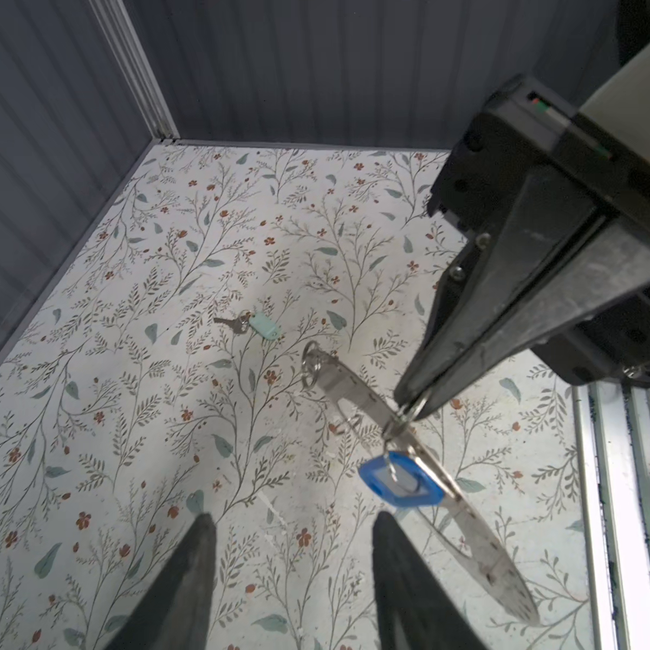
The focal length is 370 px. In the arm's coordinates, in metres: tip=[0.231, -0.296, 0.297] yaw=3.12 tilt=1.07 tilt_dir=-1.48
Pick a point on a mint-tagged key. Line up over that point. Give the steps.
Mint-tagged key: pixel (260, 325)
Where the gripper would land: (351, 574)
Error right in the image ≈ -0.091 m
Error up in the image ≈ 0.257 m
Image right, in the arm's axes = (cos(yaw), sin(yaw)) = (cos(3.12), sin(3.12)) = (-1.000, 0.022)
Image up, in the arm's axes = (-sin(yaw), cos(yaw)) = (-0.022, -1.000)
Move = error right * image right + error up * image up = -0.091 * (-1.000, 0.022) + 0.257 * (-0.022, -1.000) = (0.085, -0.259) m
Target = tip + move = (0.231, -0.296) + (0.085, -0.259) = (0.316, -0.555) m
Length of the move = sqrt(0.085^2 + (-0.259)^2) = 0.273 m
Already lined up (within 0.02 m)? 0.273 >= 0.02, so no
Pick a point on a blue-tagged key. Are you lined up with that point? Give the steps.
Blue-tagged key: pixel (401, 478)
Where the gripper would land: (351, 574)
Error right in the image ≈ 0.034 m
Error up in the image ≈ 0.020 m
Image right, in the arm's axes = (cos(yaw), sin(yaw)) = (cos(3.12), sin(3.12)) = (-1.000, 0.022)
Image up, in the arm's axes = (-sin(yaw), cos(yaw)) = (-0.022, -1.000)
Move = error right * image right + error up * image up = 0.034 * (-1.000, 0.022) + 0.020 * (-0.022, -1.000) = (-0.034, -0.019) m
Target = tip + move = (0.231, -0.296) + (-0.034, -0.019) = (0.197, -0.315) m
Length of the move = sqrt((-0.034)^2 + (-0.019)^2) = 0.039 m
Lined up (within 0.02 m)? 0.039 >= 0.02, so no
